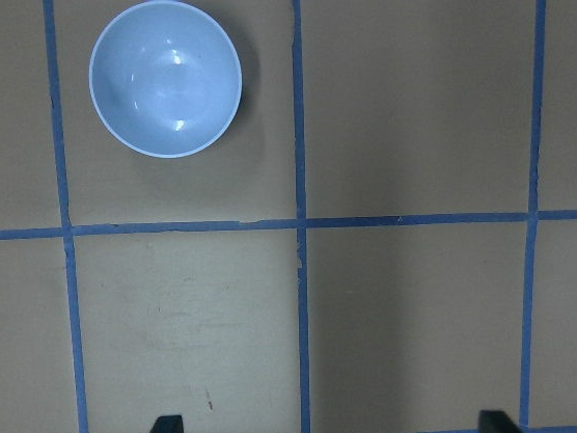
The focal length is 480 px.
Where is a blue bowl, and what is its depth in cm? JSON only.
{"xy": [164, 64], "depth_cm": 46.7}
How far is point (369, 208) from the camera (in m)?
0.499
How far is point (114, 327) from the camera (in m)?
0.511
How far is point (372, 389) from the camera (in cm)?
52.4
